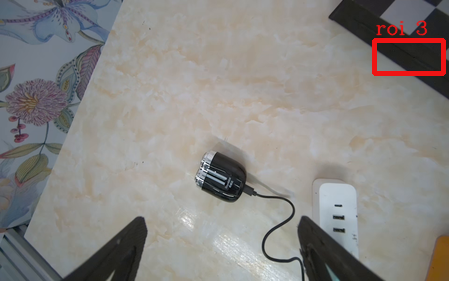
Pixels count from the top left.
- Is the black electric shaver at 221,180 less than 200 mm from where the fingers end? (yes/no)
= Yes.
